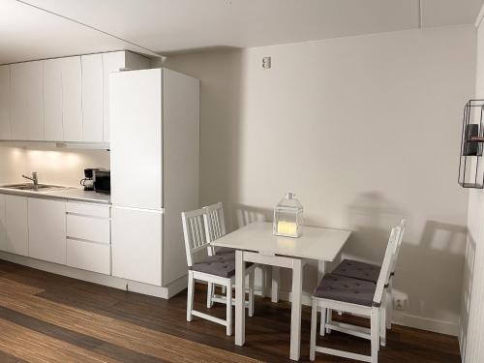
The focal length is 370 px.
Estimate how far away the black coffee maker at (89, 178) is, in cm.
425.4
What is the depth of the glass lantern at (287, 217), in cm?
289.3
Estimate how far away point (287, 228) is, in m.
2.871
